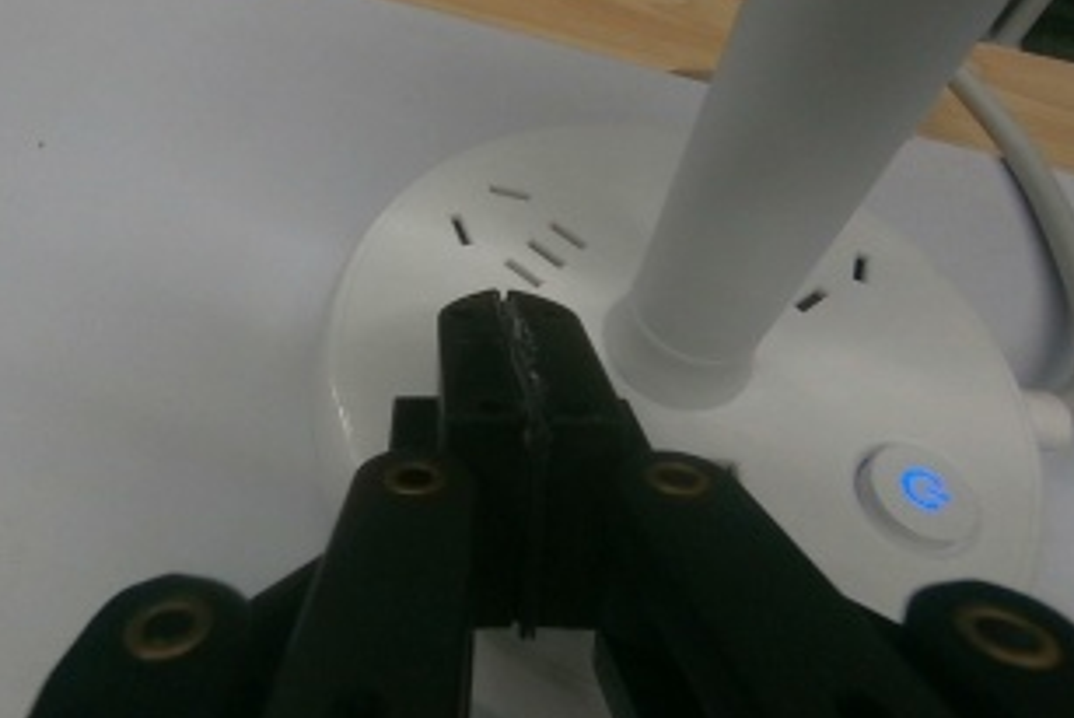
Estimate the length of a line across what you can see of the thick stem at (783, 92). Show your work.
Real size ≈ 2.1 cm
Edge pixels: (726, 52), (886, 165)
Size in the image = √((886 - 726)² + (165 - 52)²) = 196 px
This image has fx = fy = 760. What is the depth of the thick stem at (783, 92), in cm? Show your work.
Distance from the camera = focal length · real size / size in the image = 760 · 2.1 / 196 = 8.1 cm
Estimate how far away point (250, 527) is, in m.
0.13
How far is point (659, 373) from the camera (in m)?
0.12
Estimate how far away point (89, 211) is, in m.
0.18
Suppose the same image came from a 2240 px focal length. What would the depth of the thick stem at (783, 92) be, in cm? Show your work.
Distance from the camera = focal length · real size / size in the image = 2240 · 2.1 / 196 = 24.0 cm
